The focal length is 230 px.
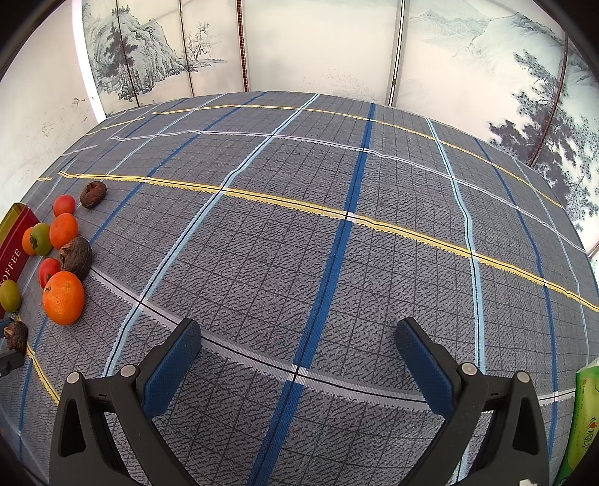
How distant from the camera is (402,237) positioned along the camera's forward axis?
0.491ft

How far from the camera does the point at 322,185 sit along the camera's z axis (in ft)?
0.597

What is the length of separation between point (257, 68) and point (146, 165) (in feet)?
2.107

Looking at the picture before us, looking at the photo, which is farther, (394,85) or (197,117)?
(394,85)

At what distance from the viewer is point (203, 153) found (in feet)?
0.730

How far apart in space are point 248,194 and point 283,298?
0.094 m

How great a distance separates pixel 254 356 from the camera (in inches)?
4.14

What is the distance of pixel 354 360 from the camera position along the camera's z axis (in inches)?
4.07

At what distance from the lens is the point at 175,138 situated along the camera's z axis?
258 mm

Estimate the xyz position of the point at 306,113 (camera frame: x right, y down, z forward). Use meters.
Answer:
(0.012, -0.205, 0.290)

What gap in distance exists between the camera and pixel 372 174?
0.636ft

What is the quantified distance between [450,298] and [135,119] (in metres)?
0.656

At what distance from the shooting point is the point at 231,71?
64.5 centimetres

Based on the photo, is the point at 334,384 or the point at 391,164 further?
the point at 391,164

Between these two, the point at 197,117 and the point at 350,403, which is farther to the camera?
the point at 197,117

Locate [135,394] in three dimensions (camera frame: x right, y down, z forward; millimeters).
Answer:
(-52, 45, 50)

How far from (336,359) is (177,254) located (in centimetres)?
12.0
